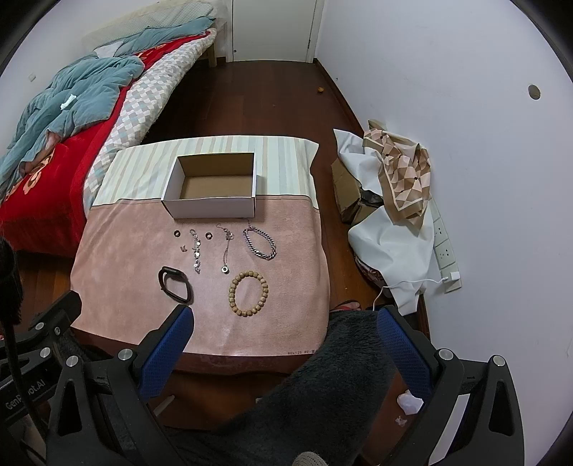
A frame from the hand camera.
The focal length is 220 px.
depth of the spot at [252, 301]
~0.382 m.
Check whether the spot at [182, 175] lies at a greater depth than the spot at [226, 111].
No.
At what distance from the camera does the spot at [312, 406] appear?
~0.251 m.
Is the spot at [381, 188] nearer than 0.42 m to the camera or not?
No.
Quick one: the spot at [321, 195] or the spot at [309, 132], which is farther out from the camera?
The spot at [309, 132].
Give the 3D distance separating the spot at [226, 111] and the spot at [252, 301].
~1.408 m.
